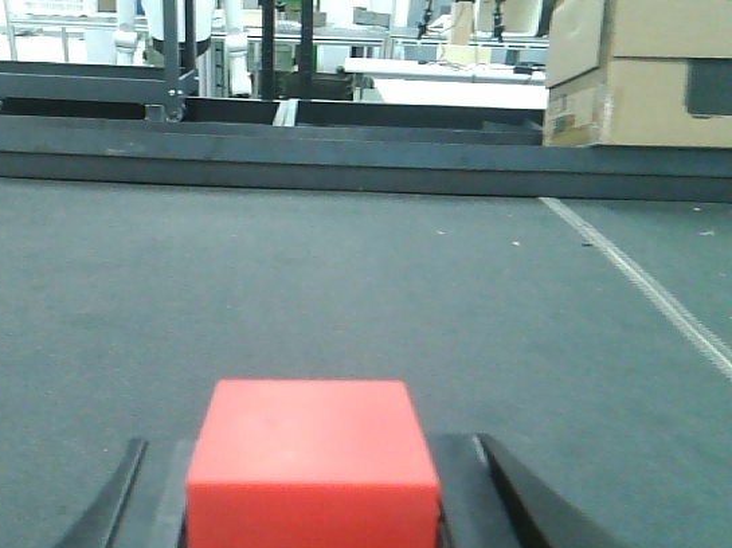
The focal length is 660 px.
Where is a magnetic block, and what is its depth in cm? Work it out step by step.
Position in the image: (312, 484)
Opposite edges: (187, 512), (438, 512)
Span in pixels = 438 - 187 = 251 px
Physical span: about 3.2 cm
Distance from the camera = focal length * physical span / span in pixels = 660 * 3.2 / 251 = 8.4 cm
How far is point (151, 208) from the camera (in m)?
0.93
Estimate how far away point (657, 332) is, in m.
0.64
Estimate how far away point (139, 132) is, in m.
1.00
